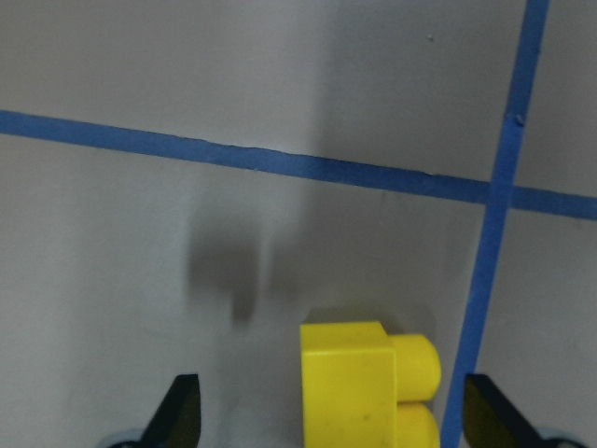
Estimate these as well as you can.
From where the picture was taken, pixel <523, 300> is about 0.201 meters away.
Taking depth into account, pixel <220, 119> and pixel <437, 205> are 0.101 meters apart.
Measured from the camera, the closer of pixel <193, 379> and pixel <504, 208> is pixel <193, 379>.
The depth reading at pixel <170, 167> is 0.188 meters.
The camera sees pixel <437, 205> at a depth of 0.193 meters.
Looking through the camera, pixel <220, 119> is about 0.185 meters away.
